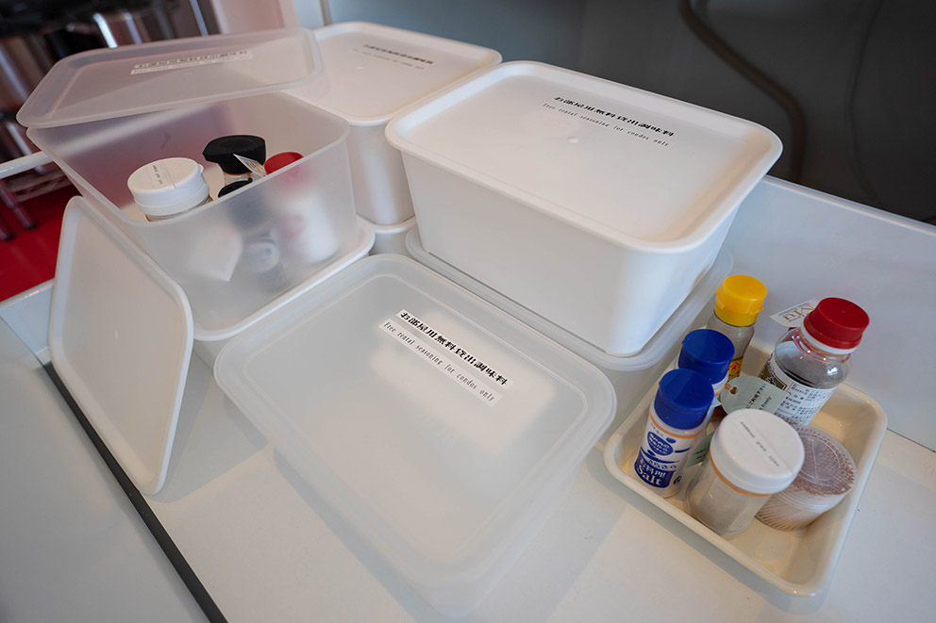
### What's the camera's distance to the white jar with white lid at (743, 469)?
About 294 millimeters.

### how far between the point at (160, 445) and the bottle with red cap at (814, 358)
About 398 millimeters.

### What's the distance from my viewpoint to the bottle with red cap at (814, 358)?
About 344 millimeters.

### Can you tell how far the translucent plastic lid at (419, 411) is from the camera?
About 371 millimeters.

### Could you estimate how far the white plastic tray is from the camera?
About 347 millimeters.

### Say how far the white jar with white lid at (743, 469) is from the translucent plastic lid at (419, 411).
About 185 millimeters.

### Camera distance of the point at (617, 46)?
About 529 millimeters.

